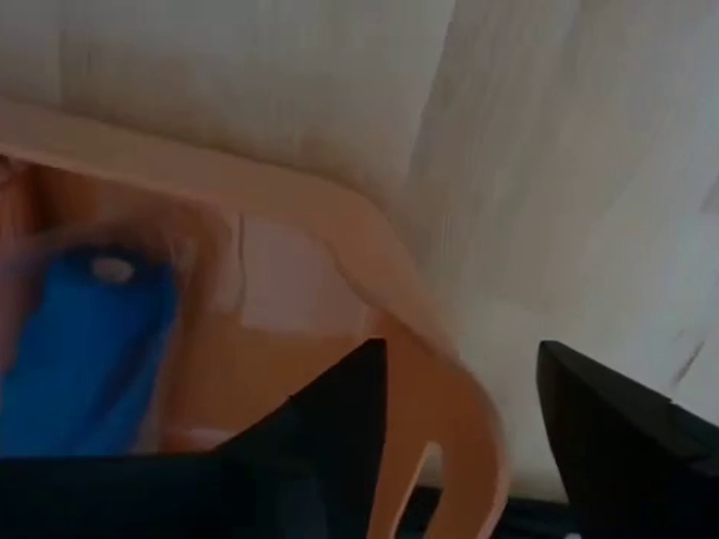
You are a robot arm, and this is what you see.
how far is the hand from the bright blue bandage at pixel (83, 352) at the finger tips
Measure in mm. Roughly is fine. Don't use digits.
One hundred thirty-six millimetres.

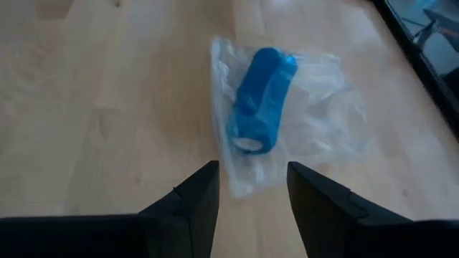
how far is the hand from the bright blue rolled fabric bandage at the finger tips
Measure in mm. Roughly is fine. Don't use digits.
Ninety-one millimetres.

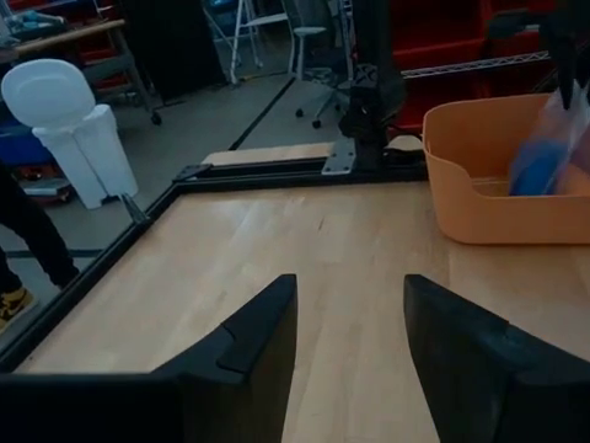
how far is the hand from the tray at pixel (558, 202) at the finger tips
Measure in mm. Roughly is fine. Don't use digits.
Three hundred seventy-eight millimetres.

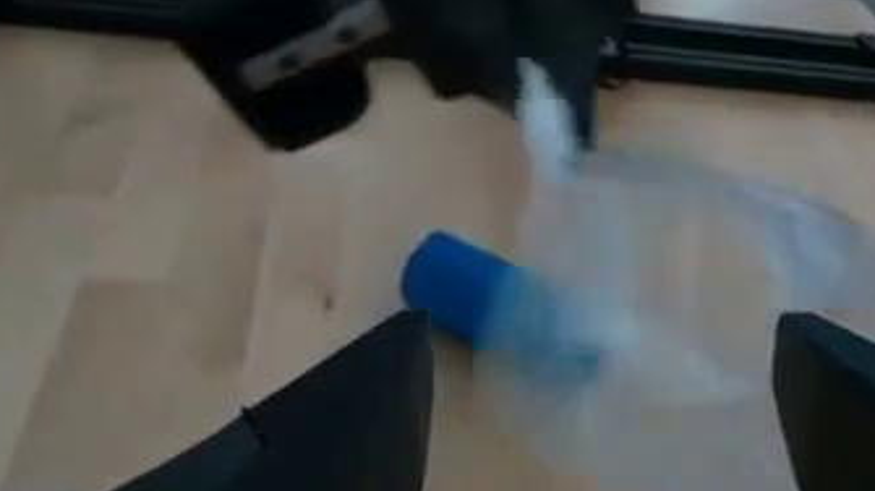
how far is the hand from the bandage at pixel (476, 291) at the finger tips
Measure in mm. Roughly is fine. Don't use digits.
Three hundred fifteen millimetres.

